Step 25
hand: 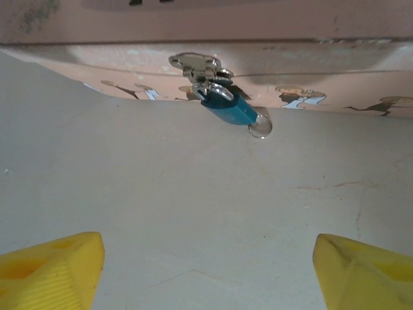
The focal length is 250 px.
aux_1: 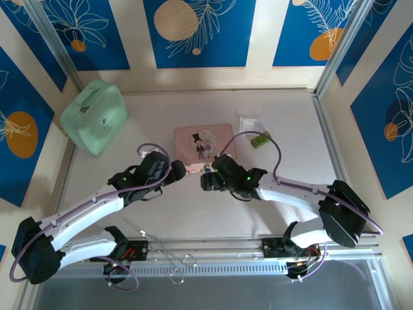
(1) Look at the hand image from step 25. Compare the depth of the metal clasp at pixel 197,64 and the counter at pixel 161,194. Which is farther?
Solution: The counter.
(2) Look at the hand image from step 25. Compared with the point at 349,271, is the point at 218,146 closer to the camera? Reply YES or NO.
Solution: NO.
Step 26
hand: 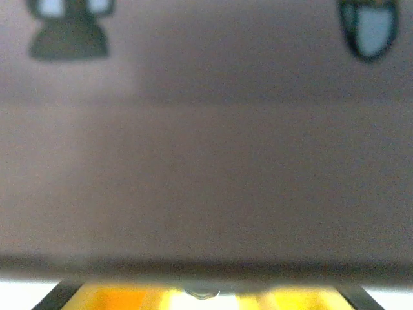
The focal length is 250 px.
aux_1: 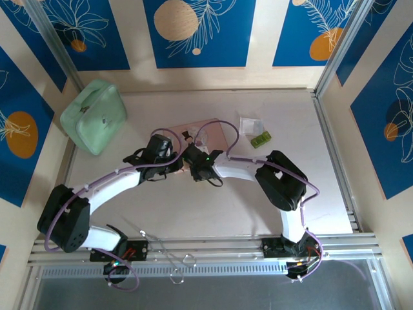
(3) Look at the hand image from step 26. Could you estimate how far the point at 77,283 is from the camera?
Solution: 58 millimeters.
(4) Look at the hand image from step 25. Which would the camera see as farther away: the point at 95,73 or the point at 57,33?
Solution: The point at 95,73.
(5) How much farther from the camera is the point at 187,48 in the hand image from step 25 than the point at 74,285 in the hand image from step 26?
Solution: 42 millimeters.
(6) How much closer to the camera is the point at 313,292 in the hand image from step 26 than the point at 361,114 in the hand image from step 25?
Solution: 91 millimeters.
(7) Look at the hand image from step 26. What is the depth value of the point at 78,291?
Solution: 56 millimeters.
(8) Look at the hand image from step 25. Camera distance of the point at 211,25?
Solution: 94 millimeters.
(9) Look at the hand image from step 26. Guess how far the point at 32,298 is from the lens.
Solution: 108 millimeters.
